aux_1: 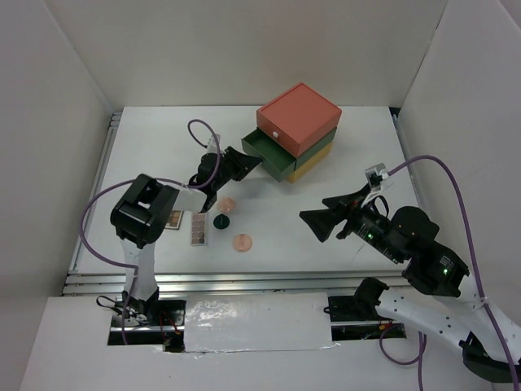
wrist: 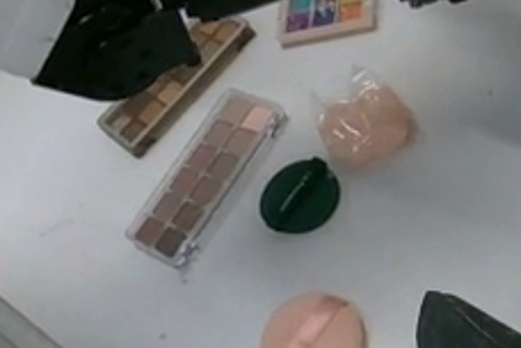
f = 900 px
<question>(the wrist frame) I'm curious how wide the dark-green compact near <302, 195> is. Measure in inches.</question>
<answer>about 2.1 in</answer>
